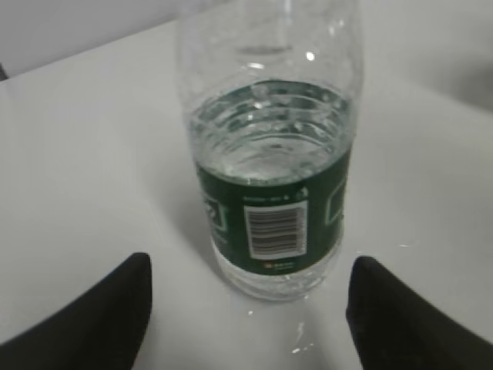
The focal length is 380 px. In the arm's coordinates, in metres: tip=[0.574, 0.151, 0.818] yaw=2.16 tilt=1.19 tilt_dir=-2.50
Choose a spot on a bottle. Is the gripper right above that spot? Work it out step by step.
Bottle: at (273, 176)
Going straight down, the gripper lands at: (268, 347)
Error right in the image: about 0.009 m
Error up in the image: about 0.021 m
Image right, in the arm's axes = (cos(yaw), sin(yaw)) = (cos(2.16), sin(2.16)) = (-0.556, 0.831)
Image up, in the arm's axes = (-sin(yaw), cos(yaw)) = (-0.831, -0.556)
Move = error right * image right + error up * image up = 0.009 * (-0.556, 0.831) + 0.021 * (-0.831, -0.556) = (-0.022, -0.004) m
Target = tip + move = (0.574, 0.151) + (-0.022, -0.004) = (0.552, 0.147) m
Length of the move = sqrt((-0.022)^2 + (-0.004)^2) = 0.022 m
Lined up (within 0.02 m)? 0.022 >= 0.02, so no
